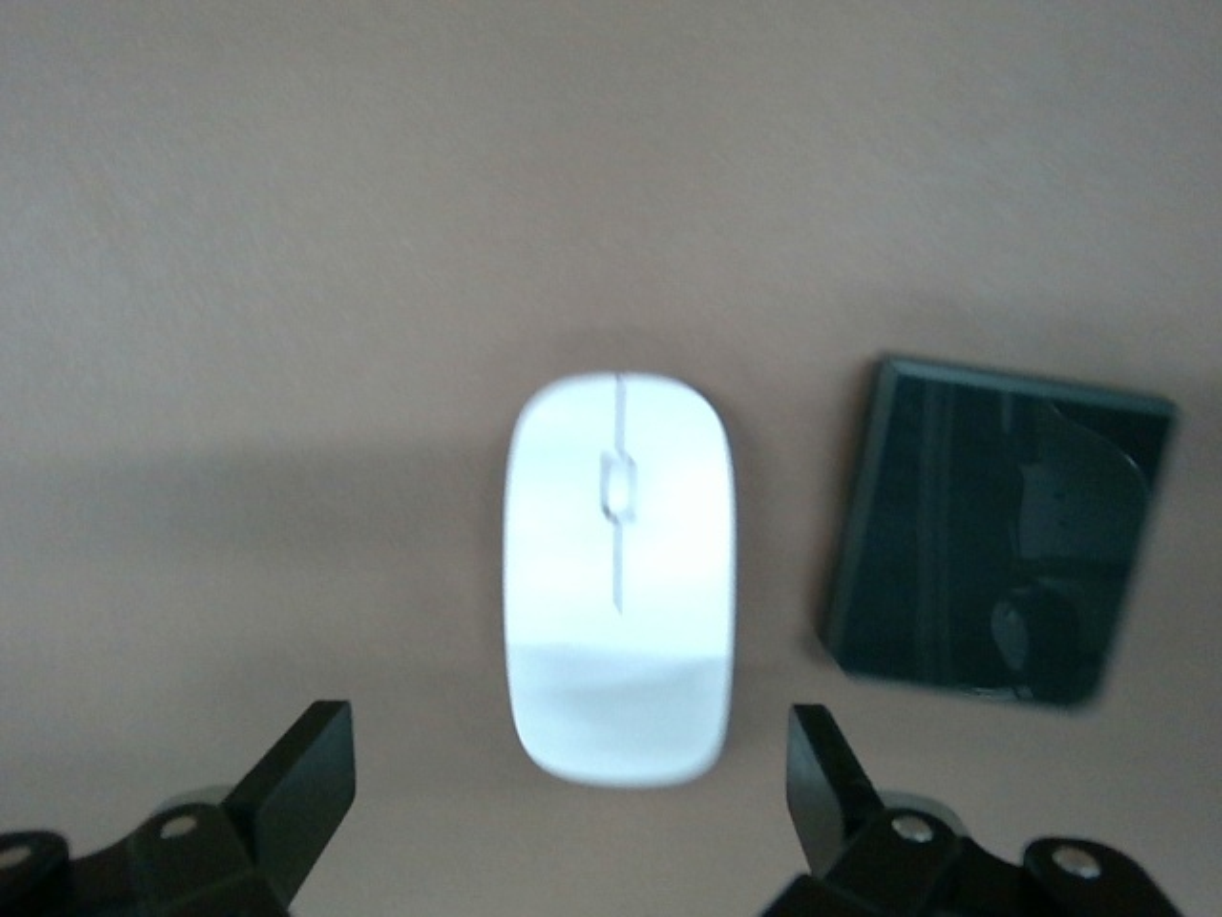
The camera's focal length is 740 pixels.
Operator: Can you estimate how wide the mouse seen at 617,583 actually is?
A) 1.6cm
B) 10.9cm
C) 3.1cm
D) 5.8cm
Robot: D
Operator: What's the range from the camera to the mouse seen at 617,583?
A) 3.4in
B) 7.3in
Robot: B
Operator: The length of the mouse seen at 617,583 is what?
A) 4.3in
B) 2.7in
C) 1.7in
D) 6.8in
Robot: A
